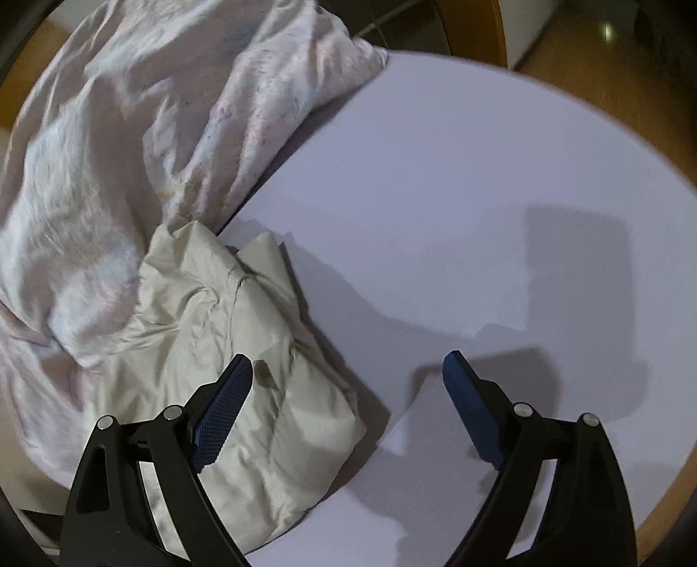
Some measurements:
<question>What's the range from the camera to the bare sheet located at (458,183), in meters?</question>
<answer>Around 0.17 meters.</answer>
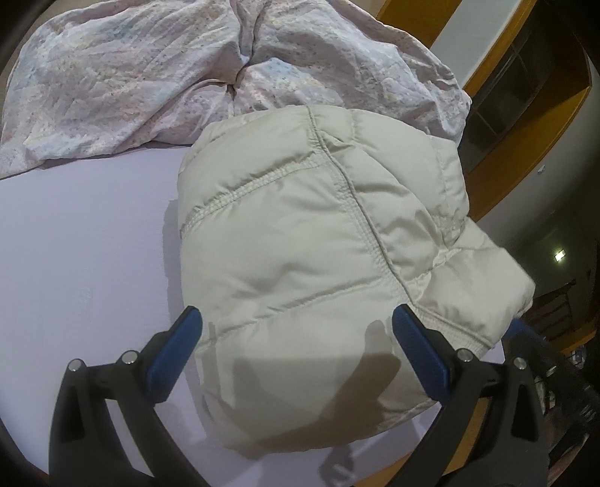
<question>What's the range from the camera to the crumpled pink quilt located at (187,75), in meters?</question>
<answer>Around 0.25 meters.</answer>
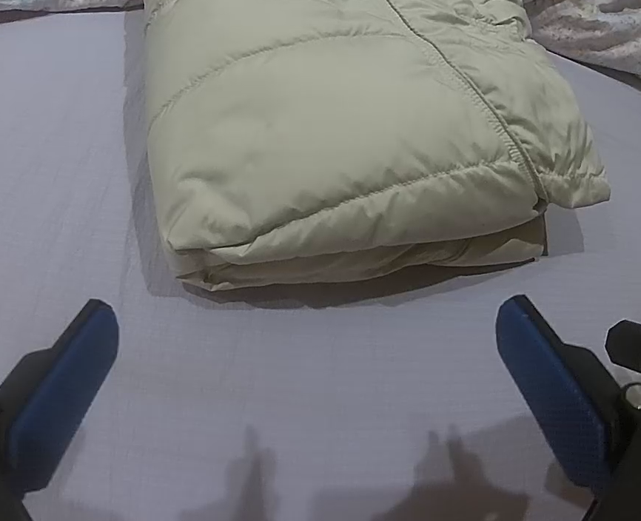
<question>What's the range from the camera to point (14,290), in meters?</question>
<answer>Around 0.23 meters.</answer>
